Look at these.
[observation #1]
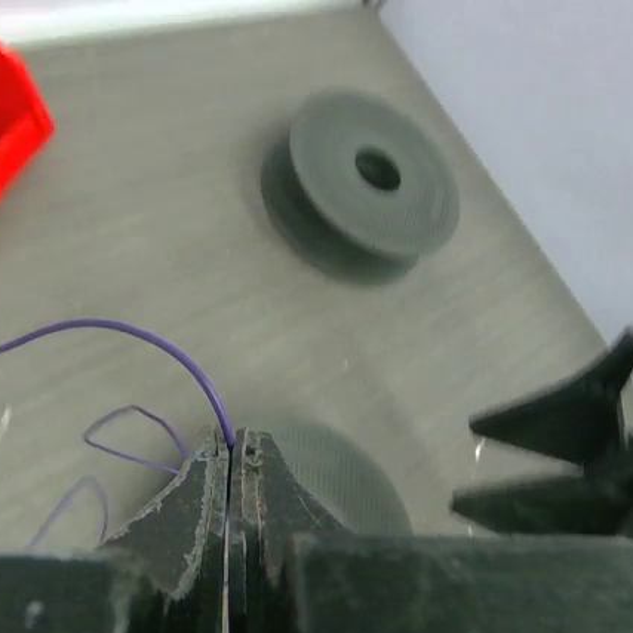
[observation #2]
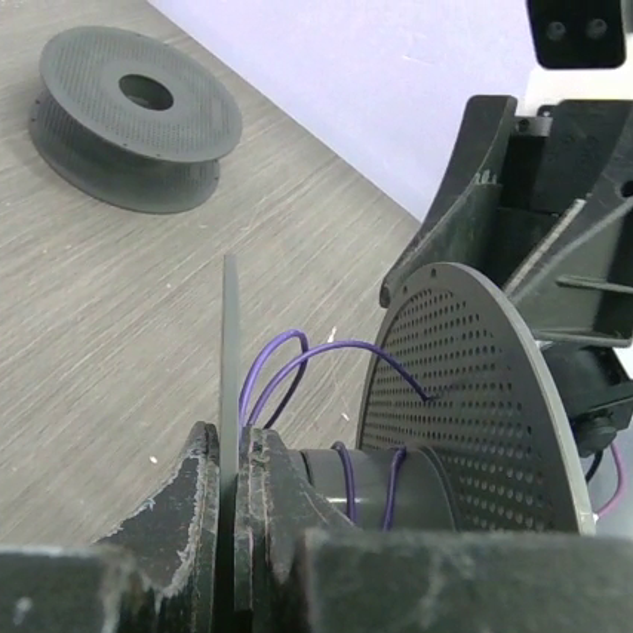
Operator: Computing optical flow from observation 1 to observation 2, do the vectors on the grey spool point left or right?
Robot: left
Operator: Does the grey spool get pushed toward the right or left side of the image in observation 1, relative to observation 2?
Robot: right
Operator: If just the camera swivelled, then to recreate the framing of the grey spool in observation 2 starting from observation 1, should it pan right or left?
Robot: right
